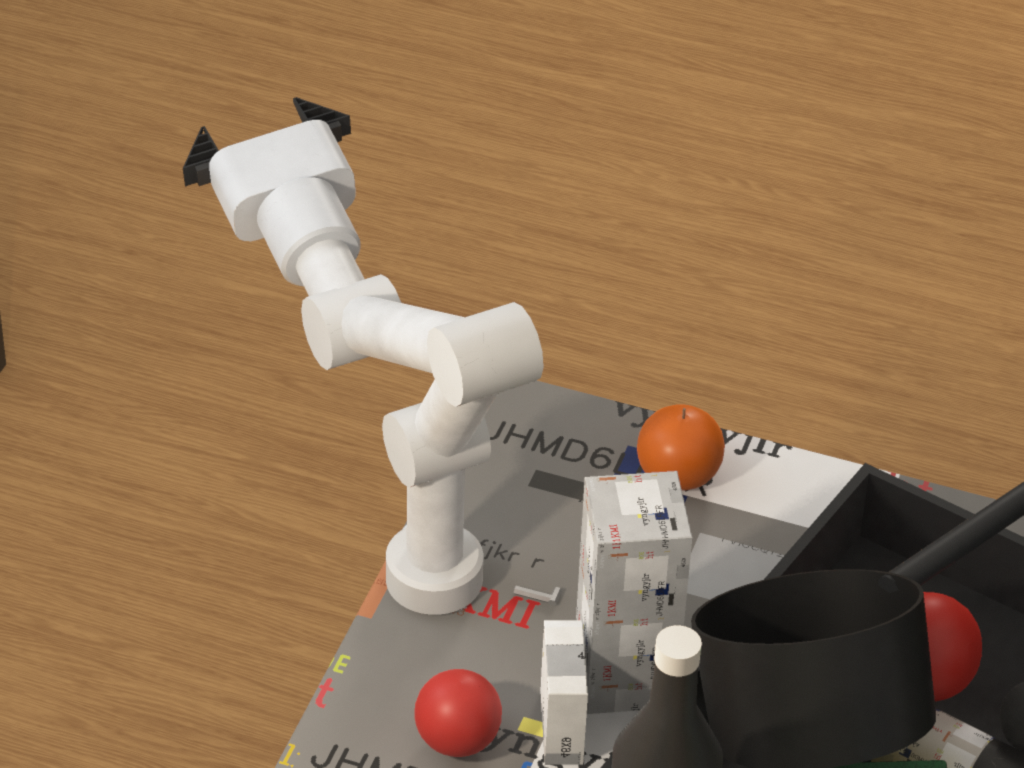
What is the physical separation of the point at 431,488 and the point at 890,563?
0.398 metres

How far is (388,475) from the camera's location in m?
3.607

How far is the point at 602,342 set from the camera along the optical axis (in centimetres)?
378.9

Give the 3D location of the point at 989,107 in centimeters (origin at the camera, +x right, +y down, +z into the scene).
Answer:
(64.8, -37.5, 416.2)

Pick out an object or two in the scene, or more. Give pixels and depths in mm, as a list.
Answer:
- pot [833,677]: 2153 mm
- box [563,692]: 2282 mm

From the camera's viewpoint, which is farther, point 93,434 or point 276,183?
point 93,434

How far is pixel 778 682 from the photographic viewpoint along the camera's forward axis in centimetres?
215.9

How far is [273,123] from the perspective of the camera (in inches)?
161.11

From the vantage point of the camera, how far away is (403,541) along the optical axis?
2.458m

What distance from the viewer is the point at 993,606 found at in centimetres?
246.7

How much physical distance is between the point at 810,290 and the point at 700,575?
1.429 meters

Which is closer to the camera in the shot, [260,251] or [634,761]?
[634,761]

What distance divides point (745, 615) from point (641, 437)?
0.908ft

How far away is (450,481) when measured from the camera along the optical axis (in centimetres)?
236.8

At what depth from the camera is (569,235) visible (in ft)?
12.922

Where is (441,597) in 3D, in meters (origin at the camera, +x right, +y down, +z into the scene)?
(-0.056, 0.169, 2.430)

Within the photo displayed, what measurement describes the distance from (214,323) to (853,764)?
1697 mm

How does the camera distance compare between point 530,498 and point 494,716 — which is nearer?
point 494,716
